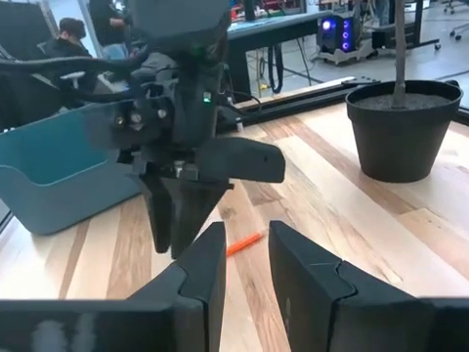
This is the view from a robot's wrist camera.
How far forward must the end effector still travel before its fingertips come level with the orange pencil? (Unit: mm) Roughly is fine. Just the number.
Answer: 202
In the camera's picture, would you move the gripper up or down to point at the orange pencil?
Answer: down
